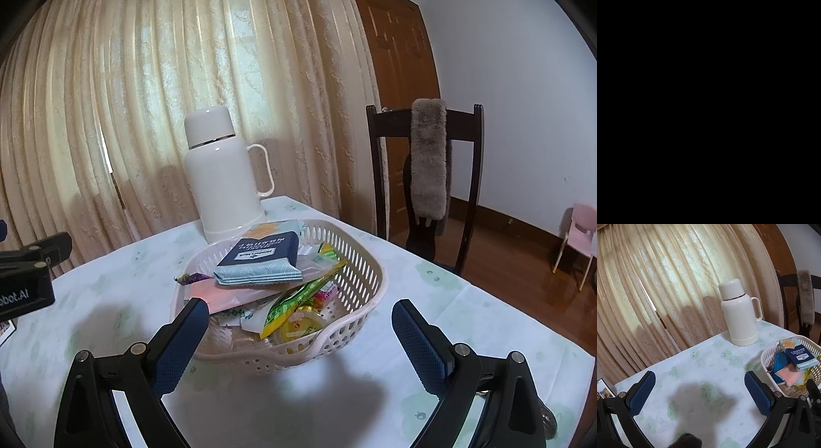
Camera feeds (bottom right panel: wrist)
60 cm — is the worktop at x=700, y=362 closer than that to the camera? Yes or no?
yes
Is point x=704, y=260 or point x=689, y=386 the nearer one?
point x=689, y=386
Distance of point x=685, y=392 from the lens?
29.5 cm
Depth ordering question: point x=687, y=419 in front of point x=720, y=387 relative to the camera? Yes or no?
yes
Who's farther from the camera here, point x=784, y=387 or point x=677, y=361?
point x=677, y=361
